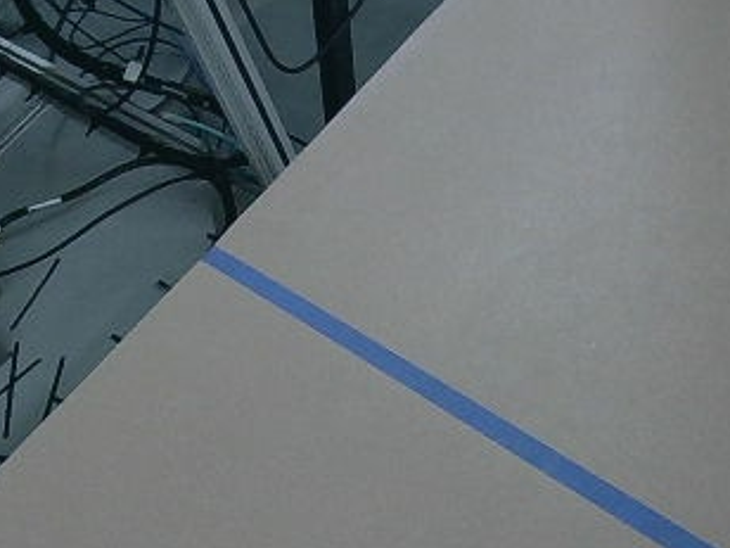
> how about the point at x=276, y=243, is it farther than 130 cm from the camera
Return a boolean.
False
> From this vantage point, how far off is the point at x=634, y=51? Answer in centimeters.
~56.3 cm.
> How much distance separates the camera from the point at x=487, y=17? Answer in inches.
~23.9 in.
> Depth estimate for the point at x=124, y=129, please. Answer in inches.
~68.6 in.
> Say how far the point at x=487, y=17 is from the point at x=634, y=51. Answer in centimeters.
~8.5 cm.
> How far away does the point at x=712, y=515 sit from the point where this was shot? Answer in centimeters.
~40.5 cm.
